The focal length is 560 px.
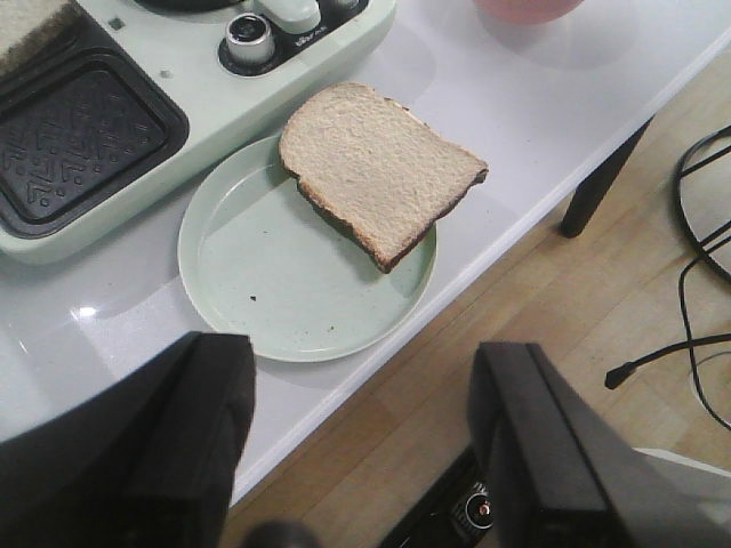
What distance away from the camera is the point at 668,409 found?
115.4 cm

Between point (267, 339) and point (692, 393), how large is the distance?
110.5 cm

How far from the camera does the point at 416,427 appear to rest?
1126mm

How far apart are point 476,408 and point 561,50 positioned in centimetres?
47.0

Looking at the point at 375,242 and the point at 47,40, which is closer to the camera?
the point at 375,242

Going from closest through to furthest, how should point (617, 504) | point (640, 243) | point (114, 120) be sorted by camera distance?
1. point (617, 504)
2. point (114, 120)
3. point (640, 243)

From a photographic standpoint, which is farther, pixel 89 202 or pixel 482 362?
pixel 89 202

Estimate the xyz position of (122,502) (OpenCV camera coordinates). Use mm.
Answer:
(-32, 33, 73)

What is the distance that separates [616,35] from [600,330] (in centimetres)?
85.0

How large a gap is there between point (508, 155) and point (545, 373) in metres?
0.377

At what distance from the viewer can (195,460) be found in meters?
0.078

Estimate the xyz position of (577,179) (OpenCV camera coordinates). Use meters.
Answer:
(0.167, -0.055, 0.446)

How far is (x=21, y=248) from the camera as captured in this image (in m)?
0.351

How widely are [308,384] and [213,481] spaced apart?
0.977 feet

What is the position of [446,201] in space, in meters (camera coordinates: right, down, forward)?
(0.056, -0.033, 0.393)

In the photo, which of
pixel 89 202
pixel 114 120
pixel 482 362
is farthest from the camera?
pixel 114 120

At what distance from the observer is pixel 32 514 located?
6.1cm

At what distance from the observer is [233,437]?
0.316 feet

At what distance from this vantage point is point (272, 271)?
406mm

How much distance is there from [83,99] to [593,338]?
43.50 inches

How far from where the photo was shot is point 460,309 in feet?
4.064

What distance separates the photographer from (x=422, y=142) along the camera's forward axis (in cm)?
41.6

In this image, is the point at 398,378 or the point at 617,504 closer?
the point at 617,504
